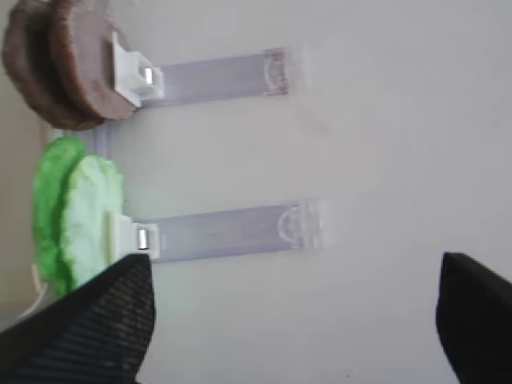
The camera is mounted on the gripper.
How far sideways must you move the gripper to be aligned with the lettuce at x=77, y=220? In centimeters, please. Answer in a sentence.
The left/right displacement of the lettuce at x=77, y=220 relative to the tool tip is 12 centimeters to the left.
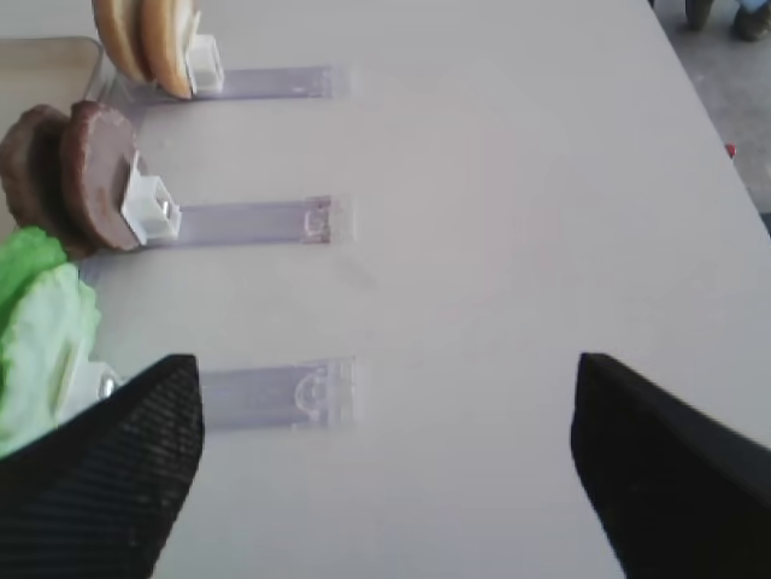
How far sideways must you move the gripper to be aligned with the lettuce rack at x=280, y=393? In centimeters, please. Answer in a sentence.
The left/right displacement of the lettuce rack at x=280, y=393 relative to the tool tip is 6 centimeters to the left.
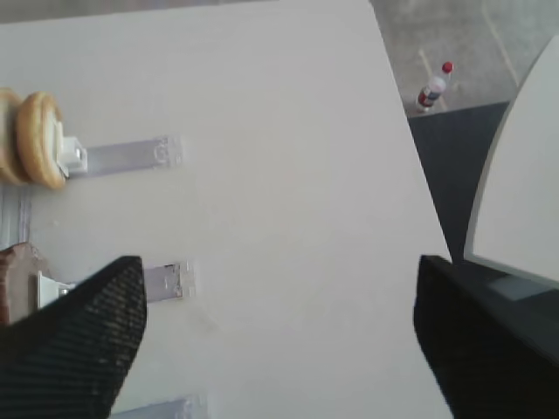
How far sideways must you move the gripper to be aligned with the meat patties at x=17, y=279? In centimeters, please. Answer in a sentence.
The left/right displacement of the meat patties at x=17, y=279 relative to the tool tip is 22 centimeters to the left.
